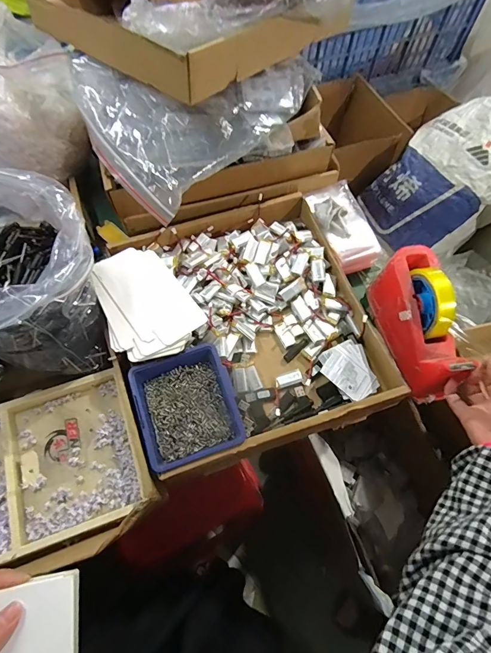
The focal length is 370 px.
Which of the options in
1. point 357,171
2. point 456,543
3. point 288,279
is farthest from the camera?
point 357,171

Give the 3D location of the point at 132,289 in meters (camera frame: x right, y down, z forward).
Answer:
(-0.160, -0.051, 0.523)

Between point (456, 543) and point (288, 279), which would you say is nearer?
point (456, 543)

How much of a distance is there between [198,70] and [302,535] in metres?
1.230

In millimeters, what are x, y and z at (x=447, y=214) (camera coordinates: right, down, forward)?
(608, -334, 1139)

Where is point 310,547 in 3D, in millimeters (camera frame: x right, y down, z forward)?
(202, 689, 1141)

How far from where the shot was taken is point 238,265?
593mm

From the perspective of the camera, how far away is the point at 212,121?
1.806 feet

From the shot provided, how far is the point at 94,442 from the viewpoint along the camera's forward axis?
1.659 feet

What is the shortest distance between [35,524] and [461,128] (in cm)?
137.5

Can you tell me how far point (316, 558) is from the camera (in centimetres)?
111.3

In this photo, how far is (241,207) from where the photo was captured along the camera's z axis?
2.112ft

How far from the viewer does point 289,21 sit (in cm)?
53.7

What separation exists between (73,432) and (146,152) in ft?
1.332

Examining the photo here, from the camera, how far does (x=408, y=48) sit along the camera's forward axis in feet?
4.410

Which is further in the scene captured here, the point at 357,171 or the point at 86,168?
the point at 357,171

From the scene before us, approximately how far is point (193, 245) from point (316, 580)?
41.17 inches

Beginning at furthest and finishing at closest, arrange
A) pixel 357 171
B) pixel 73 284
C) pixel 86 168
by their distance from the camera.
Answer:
1. pixel 357 171
2. pixel 86 168
3. pixel 73 284

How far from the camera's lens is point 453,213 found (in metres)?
1.130

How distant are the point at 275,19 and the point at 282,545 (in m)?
1.300

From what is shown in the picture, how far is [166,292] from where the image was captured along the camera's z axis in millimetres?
524

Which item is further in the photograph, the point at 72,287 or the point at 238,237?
the point at 238,237

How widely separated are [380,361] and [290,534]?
901mm
